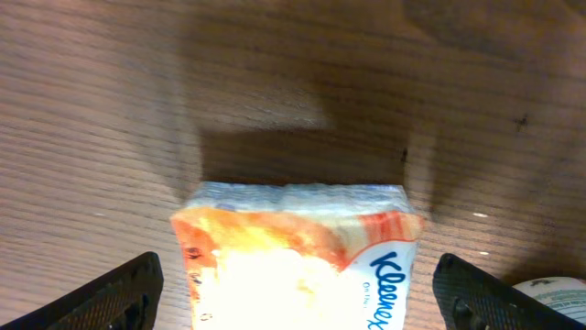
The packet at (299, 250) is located 14mm from the end effector's fingertips.
